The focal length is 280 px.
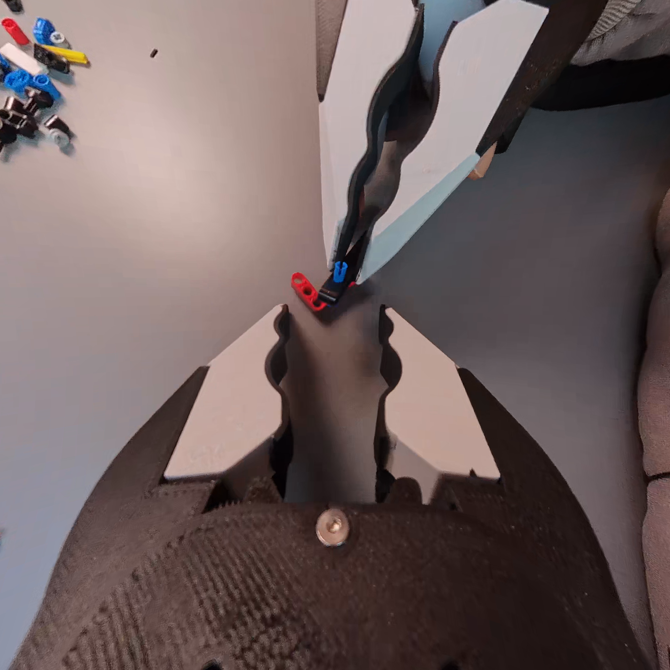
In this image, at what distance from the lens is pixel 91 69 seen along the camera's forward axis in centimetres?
16.5

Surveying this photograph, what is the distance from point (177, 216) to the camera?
0.157 m

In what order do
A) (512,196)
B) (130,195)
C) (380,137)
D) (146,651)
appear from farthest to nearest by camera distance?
(512,196) → (130,195) → (380,137) → (146,651)

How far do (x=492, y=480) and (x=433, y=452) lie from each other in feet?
0.043

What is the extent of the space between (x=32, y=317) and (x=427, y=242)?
0.704ft

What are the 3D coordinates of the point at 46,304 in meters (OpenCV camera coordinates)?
(-0.143, -0.015, 0.139)

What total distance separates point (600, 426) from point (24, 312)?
1.042 feet

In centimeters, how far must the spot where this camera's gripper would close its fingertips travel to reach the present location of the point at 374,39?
10.5

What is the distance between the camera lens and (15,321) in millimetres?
136

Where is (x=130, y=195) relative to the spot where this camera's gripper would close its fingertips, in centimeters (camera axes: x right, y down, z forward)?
(-11.3, -6.2, 0.2)

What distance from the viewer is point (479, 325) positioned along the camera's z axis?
0.169 metres

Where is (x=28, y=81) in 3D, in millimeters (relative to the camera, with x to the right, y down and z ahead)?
(-165, -136, 151)

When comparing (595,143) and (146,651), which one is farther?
(595,143)

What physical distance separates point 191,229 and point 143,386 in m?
0.087

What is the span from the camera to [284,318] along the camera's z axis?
0.415 feet

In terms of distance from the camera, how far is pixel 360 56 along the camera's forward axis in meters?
0.101

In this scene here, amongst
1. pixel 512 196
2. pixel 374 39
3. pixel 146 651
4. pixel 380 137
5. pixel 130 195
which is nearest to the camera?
pixel 146 651

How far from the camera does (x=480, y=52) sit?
0.092 m

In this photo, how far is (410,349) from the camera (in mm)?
102

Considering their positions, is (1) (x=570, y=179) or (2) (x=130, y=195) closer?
(2) (x=130, y=195)

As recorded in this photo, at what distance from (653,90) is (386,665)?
1.223 feet

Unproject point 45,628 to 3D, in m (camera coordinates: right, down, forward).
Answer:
(-0.043, 0.044, 0.042)

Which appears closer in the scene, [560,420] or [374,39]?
[374,39]

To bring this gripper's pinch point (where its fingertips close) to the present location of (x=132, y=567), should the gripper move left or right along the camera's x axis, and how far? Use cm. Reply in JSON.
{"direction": "left", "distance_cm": 3.3}

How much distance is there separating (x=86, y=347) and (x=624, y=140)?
1.243ft

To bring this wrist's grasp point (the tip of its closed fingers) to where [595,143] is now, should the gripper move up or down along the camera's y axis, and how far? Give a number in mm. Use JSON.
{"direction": "up", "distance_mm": 126}

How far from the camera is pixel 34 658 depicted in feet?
0.130
